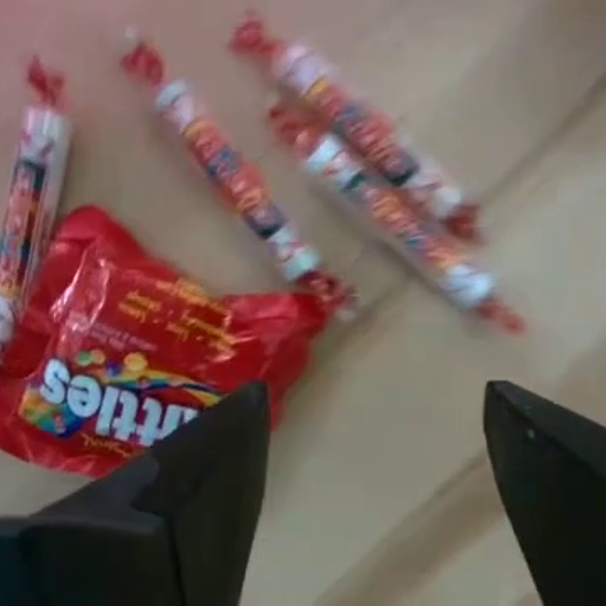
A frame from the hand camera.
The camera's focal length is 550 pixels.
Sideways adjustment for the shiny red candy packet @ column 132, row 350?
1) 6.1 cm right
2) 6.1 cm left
2) 6.1 cm left
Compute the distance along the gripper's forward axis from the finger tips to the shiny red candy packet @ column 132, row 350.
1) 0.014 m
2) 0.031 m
2) 0.031 m
